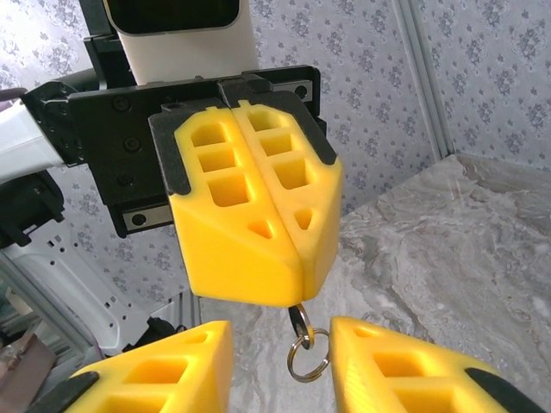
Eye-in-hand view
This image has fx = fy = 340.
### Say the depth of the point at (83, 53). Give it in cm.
Somewhere near 63.6 cm.

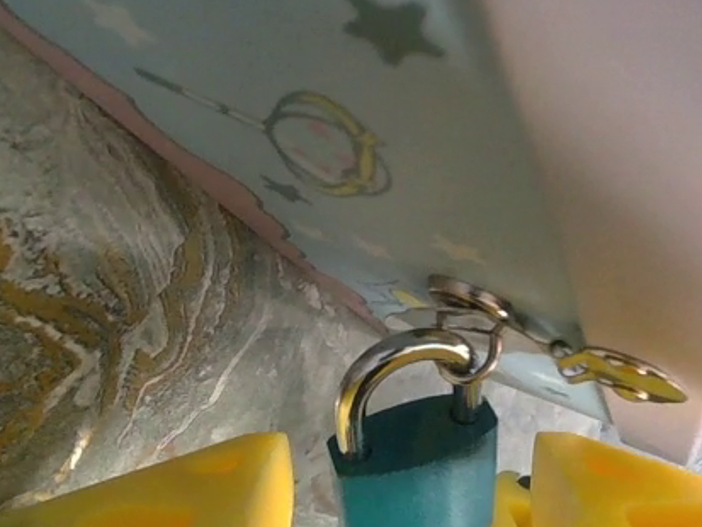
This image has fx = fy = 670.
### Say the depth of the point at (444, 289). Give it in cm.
Somewhere near 9.8 cm.

